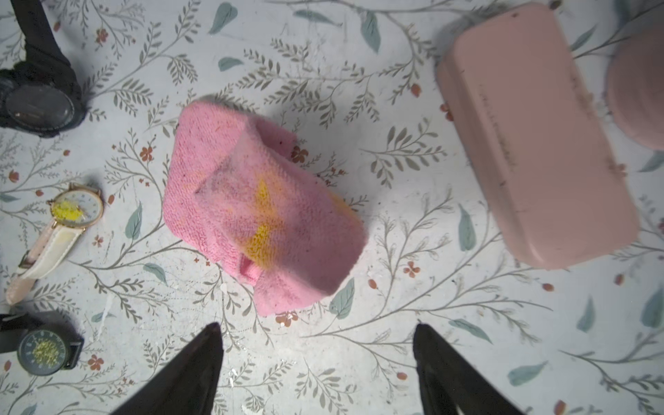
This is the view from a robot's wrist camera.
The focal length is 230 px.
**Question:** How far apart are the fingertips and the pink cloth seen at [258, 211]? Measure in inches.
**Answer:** 2.9 inches.

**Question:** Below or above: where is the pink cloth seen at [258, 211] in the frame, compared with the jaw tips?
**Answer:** Above.

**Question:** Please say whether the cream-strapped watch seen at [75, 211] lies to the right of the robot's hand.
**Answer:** No.

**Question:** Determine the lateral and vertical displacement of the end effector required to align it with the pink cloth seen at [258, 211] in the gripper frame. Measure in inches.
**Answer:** Left by 1.5 inches; up by 0.9 inches.

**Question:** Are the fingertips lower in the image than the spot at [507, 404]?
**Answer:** No.

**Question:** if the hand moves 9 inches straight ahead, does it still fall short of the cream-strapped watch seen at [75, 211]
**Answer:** No.

